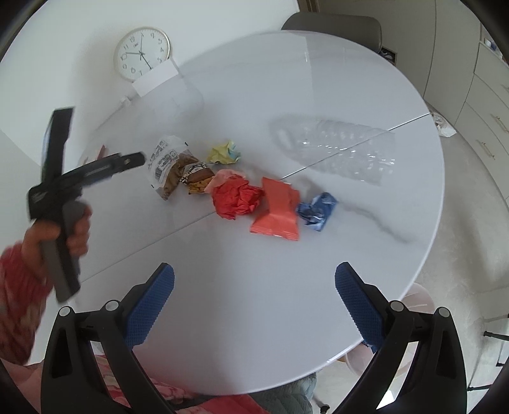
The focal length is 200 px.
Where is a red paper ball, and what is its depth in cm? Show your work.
Location: (237, 199)
Endpoints: (216, 212), (253, 186)
Span in the image = √((253 − 216)² + (212 − 186)²) = 45 px
Physical span ≈ 5.6 cm
Distance = focal length × physical span ÷ span in the image = 200 × 5.6 ÷ 45 = 24.9 cm
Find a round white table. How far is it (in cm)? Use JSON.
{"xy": [318, 80], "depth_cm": 34.6}
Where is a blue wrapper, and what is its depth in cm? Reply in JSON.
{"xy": [316, 206], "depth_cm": 20.8}
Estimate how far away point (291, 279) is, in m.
0.21
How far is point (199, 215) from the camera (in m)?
0.28
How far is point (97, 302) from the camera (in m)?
0.27
